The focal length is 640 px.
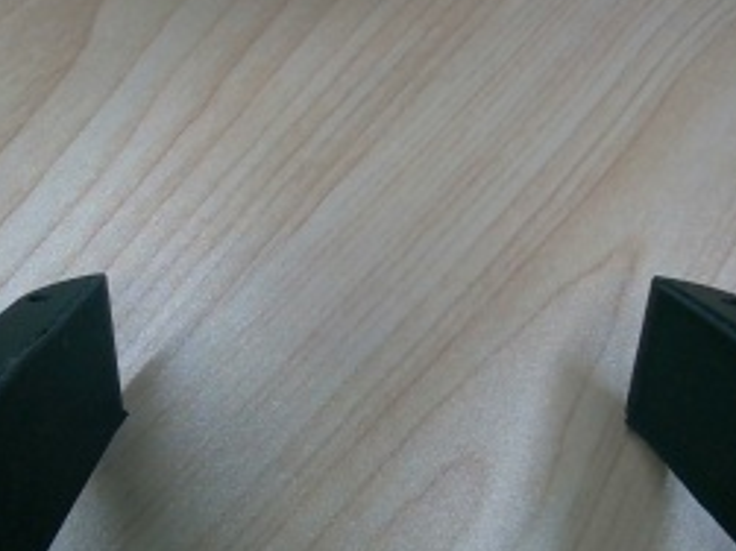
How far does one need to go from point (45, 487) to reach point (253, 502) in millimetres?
31

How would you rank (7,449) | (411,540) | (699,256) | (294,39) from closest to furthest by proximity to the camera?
1. (7,449)
2. (411,540)
3. (699,256)
4. (294,39)

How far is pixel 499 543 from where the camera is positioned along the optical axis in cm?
9.1

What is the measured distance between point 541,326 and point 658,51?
73 millimetres

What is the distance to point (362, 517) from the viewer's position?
0.299ft

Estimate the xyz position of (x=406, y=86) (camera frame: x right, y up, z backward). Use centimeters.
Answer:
(0.7, 3.8, -13.2)

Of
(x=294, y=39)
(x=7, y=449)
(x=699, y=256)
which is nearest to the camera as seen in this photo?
(x=7, y=449)

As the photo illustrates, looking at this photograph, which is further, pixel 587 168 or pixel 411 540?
pixel 587 168

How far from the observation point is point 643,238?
0.118 metres

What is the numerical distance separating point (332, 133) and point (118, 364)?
0.059 meters

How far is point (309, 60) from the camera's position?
0.134 m

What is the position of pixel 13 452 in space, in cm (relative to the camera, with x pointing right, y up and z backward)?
(-3.7, -1.9, -6.3)

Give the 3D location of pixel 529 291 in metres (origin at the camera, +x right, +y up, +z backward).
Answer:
(0.027, -0.003, -0.111)

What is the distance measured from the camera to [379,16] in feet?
0.464

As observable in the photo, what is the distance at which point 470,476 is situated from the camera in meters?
0.095

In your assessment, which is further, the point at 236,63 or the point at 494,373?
the point at 236,63

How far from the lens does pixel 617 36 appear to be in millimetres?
143

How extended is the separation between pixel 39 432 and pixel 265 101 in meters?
0.082

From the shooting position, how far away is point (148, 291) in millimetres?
106

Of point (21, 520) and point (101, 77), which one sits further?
point (101, 77)

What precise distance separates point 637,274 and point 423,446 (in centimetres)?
5.0

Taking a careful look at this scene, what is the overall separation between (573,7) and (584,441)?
0.321ft

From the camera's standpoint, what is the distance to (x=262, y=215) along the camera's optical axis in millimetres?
115
